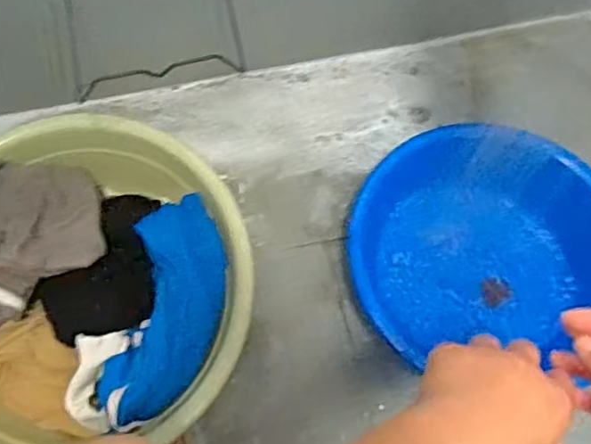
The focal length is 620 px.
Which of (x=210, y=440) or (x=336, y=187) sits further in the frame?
(x=336, y=187)

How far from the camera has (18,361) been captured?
661 mm

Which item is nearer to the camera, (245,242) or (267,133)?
(245,242)

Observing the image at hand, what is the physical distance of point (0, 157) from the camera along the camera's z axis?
2.229 ft

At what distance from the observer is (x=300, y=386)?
79.9 cm

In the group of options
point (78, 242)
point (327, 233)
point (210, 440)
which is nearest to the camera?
point (78, 242)

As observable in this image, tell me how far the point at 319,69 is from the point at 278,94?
0.253 feet

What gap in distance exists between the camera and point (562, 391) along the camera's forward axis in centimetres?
38.2

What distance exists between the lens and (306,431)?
2.560 ft

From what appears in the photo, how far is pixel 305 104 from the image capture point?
919 mm

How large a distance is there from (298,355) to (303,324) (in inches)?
1.60

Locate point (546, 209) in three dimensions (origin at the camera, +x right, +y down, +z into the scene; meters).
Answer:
(0.311, -0.017, 0.816)

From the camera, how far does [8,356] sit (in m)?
0.661

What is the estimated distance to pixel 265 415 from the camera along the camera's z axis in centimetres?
77.8

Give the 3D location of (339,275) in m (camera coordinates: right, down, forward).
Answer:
(0.057, 0.072, 0.855)

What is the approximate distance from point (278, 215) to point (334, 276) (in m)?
0.113

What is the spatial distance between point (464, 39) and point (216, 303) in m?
0.543

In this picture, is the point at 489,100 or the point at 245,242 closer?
the point at 245,242

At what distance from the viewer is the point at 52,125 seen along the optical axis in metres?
0.680

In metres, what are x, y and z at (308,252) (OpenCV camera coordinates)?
(0.016, 0.041, 0.863)

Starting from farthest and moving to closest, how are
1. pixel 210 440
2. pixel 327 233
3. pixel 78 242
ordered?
pixel 327 233 > pixel 210 440 > pixel 78 242

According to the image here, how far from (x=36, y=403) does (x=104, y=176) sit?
0.290 m

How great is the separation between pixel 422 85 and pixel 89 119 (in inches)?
20.15
